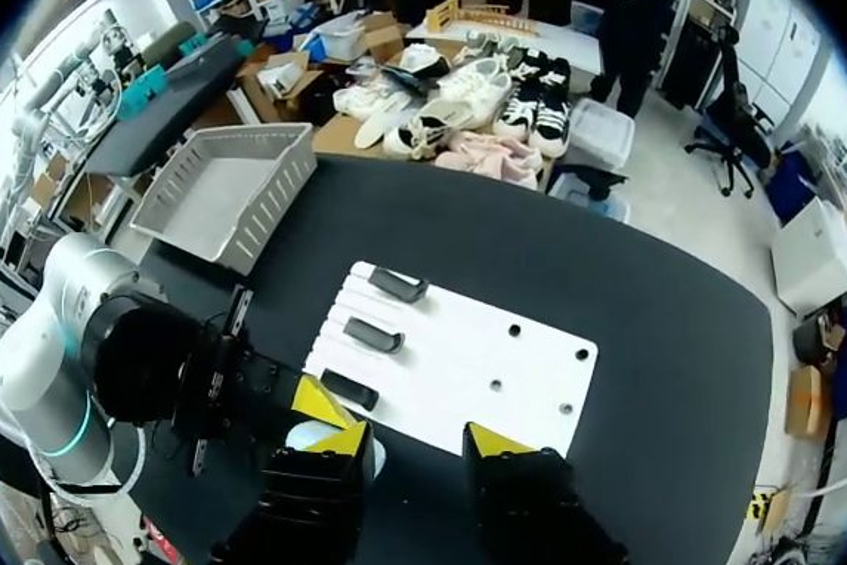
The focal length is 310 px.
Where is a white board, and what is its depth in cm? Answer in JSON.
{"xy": [460, 371], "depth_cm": 31.3}
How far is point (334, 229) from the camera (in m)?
0.40
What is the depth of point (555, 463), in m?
0.08
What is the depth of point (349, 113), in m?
0.84
